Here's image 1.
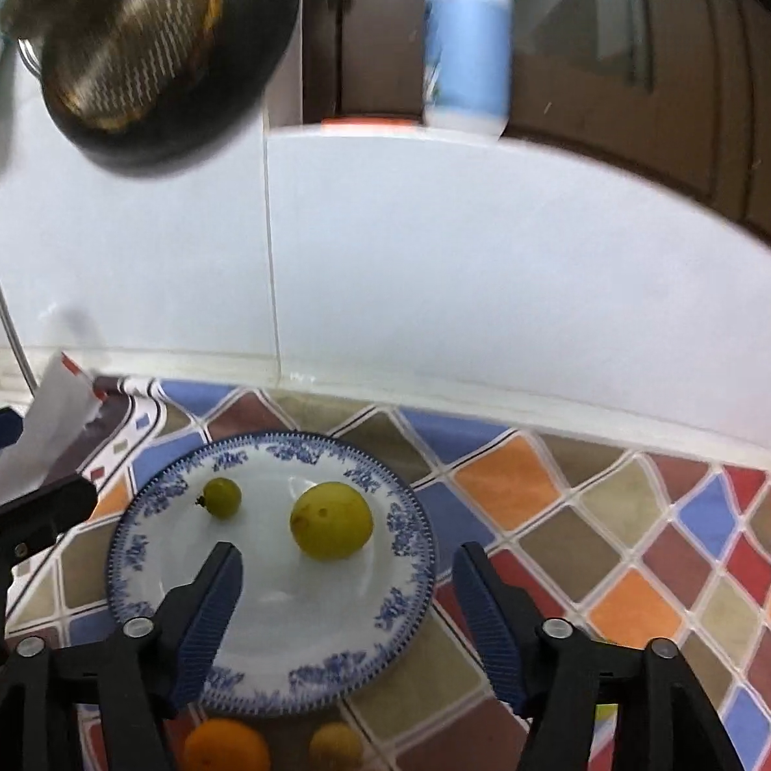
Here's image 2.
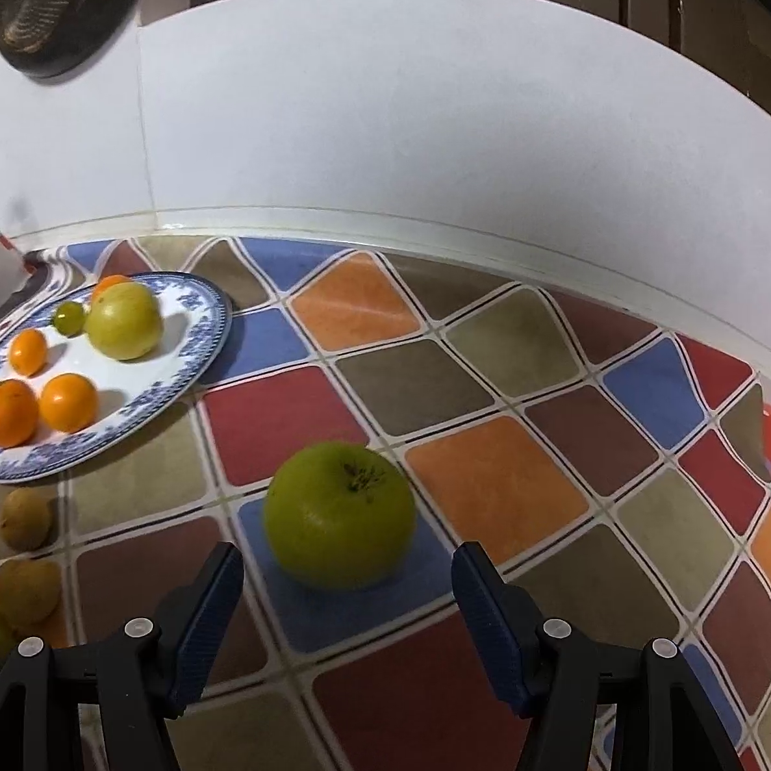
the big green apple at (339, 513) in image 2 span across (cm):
4.7
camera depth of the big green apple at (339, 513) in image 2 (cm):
11.1
